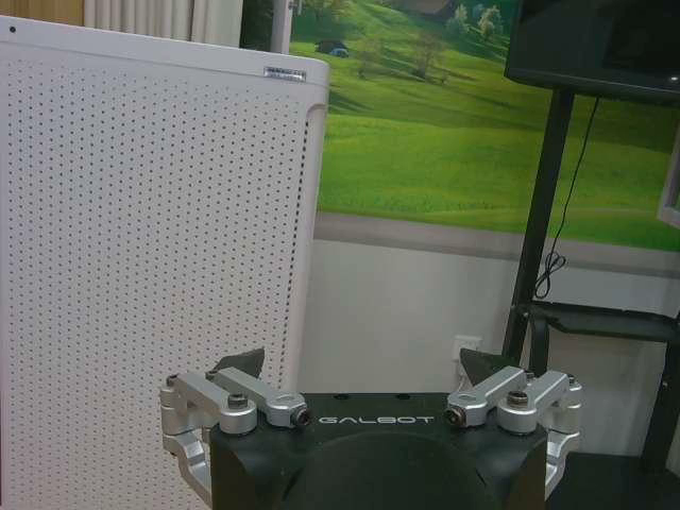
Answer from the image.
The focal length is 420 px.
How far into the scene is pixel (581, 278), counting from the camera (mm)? Close to 1309 mm.
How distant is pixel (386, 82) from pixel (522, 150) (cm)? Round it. It comes to 45 cm.
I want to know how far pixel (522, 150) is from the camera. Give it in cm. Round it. The camera is 124 cm from pixel (522, 150).
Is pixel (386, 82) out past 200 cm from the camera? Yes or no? no
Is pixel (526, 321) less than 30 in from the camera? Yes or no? no
